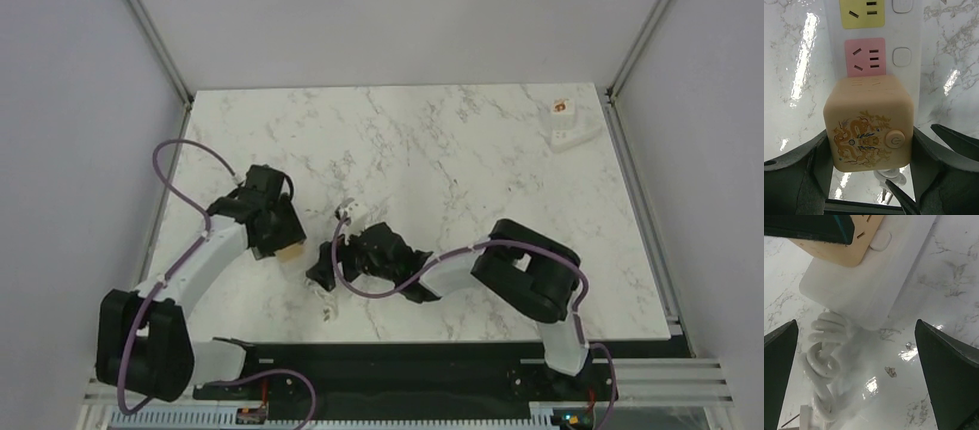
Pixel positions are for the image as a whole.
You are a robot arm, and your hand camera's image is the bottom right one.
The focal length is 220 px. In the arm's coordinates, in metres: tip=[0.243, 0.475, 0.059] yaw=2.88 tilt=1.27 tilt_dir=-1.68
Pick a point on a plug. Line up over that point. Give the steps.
Plug: at (867, 231)
Going straight down, the gripper lands at: (880, 337)
Offset right in the picture ≈ 0.018 m, ignoring height (the point only appears left of the landing spot because of the viewpoint)
Offset up in the picture ≈ 0.062 m
Picture right, in the arm's axes = (cos(yaw), sin(yaw)) = (cos(2.88), sin(2.88)) = (-0.966, 0.259)
Picture up, in the arm's axes = (-sin(yaw), cos(yaw)) = (-0.259, -0.966)
Move = offset right × picture right + offset up × picture up = 0.018 × (-0.966, 0.259) + 0.062 × (-0.259, -0.966) = (-0.033, -0.055) m
New position = tip + move = (0.243, 0.475) + (-0.033, -0.055) = (0.210, 0.420) m
Distance to move = √((-0.033)² + (-0.055)²) = 0.064 m
Lined up before moving (within 0.02 m)? 0.064 ≥ 0.02, so no
